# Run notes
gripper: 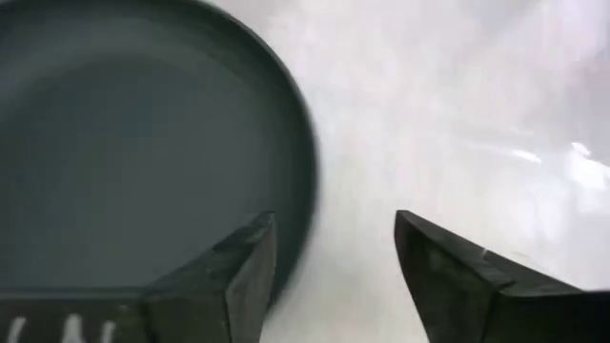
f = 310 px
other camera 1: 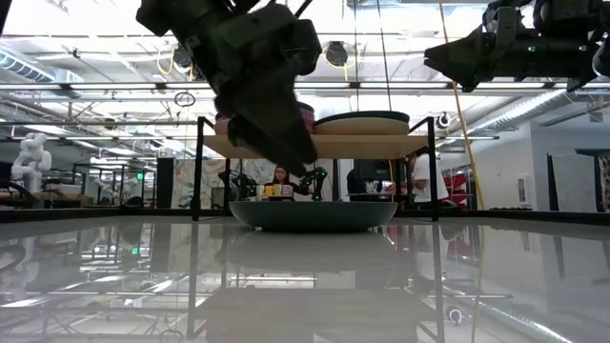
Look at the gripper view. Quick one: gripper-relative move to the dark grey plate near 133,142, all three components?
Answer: Left: 9.8 cm, up: 1.7 cm, forward: 5.4 cm
